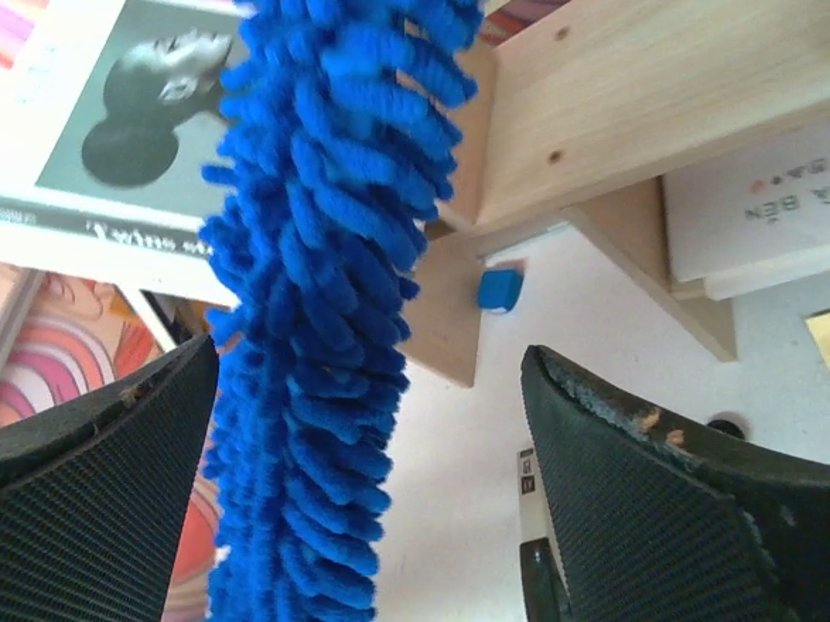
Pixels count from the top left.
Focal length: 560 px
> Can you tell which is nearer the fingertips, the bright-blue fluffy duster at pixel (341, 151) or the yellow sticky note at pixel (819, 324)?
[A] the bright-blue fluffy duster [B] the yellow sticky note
A
